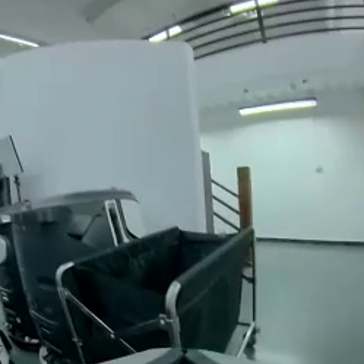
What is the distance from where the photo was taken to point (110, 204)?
106.3 cm

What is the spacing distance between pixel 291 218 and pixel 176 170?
2.932 m

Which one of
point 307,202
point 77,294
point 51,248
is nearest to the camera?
point 77,294

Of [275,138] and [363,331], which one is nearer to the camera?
[363,331]

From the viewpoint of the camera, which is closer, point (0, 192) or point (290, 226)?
point (0, 192)

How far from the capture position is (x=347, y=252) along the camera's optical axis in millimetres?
2755

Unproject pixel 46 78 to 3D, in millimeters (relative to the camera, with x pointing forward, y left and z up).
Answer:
(2056, 1348, 1108)

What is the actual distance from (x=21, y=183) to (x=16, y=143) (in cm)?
46.0

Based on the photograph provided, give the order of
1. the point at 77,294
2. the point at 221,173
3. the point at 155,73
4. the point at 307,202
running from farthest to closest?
the point at 221,173, the point at 307,202, the point at 155,73, the point at 77,294

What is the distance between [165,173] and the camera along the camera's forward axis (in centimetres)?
146.4

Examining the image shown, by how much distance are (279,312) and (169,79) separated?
6.285ft

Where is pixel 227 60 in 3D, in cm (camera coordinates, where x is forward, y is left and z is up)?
(295.0, -59.5, 166.9)

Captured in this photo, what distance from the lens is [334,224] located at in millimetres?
3193

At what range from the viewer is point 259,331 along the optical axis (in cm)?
114.4

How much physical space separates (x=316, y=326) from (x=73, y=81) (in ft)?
9.146

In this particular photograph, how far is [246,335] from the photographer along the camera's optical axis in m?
1.008

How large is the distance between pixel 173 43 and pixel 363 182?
3.375 m

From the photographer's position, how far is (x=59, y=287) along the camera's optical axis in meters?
0.664

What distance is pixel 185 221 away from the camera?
140.9cm

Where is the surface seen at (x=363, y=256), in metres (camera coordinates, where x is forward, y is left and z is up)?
(2.509, -2.622, -0.927)

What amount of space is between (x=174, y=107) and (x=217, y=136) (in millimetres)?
2888

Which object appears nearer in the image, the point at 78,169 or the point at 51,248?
the point at 51,248

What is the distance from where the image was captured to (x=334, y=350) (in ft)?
3.094
